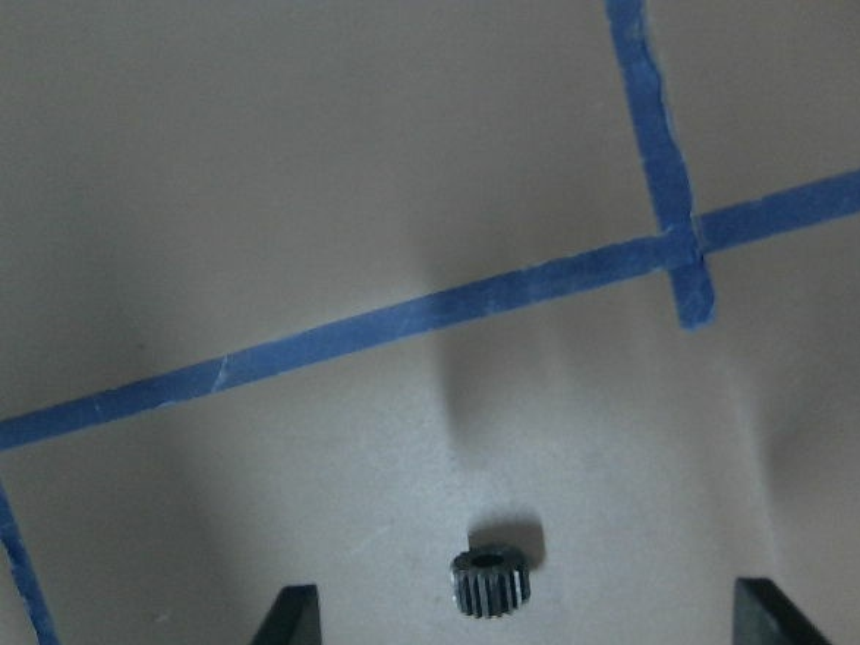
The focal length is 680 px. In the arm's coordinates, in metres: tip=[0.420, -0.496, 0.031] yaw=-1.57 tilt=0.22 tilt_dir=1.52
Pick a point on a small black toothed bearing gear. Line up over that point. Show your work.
Small black toothed bearing gear: at (490, 575)
Spot straight below the gripper: (541, 539)
Gap right in the picture ~ -0.013 m
Gap up in the picture ~ -0.007 m
Picture right, in the arm's axes = (cos(yaw), sin(yaw)) = (cos(-1.57), sin(-1.57)) = (0.001, -1.000)
Picture up, in the arm's axes = (-sin(yaw), cos(yaw)) = (1.000, 0.001)
Move = gap right * picture right + gap up * picture up = -0.013 * (0.001, -1.000) + (-0.007) * (1.000, 0.001) = (-0.007, 0.013) m
Target = tip + move = (0.420, -0.496) + (-0.007, 0.013) = (0.413, -0.483) m
Distance to move = sqrt((-0.007)**2 + 0.013**2) = 0.015 m
Lined up already (within 0.02 m)? 0.015 < 0.02, so yes
